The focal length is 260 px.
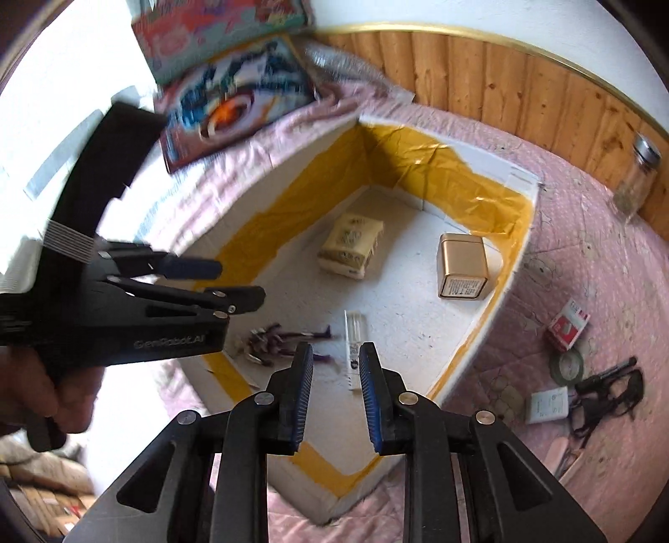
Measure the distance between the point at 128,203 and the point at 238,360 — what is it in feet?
2.272

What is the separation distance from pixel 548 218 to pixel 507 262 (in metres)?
0.166

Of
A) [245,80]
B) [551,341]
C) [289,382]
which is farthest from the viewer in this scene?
[245,80]

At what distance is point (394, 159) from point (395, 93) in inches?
17.11

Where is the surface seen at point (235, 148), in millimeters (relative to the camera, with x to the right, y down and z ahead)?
(-236, -322, 522)

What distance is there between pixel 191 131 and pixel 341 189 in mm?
498

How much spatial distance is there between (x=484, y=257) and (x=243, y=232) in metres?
0.240

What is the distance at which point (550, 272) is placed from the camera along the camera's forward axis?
239 mm

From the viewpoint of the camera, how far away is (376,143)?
282mm

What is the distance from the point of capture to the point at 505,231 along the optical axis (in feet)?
0.782

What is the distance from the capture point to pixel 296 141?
487 mm

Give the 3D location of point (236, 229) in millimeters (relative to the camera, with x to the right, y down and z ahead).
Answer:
(-96, -52, 236)

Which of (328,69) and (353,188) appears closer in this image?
(353,188)

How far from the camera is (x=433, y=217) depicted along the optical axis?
312 millimetres

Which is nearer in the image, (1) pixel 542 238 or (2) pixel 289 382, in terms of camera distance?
(2) pixel 289 382

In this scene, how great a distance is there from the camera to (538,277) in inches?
9.47

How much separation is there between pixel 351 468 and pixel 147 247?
250 mm

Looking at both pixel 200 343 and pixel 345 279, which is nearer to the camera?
pixel 200 343

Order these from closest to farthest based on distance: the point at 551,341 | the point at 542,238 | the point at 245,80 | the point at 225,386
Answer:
the point at 225,386 → the point at 551,341 → the point at 542,238 → the point at 245,80

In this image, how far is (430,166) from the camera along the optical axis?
257 millimetres

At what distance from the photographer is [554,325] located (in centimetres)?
19.2

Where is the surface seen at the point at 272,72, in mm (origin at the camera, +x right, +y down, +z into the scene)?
(-161, -551, 490)

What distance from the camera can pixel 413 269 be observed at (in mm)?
280
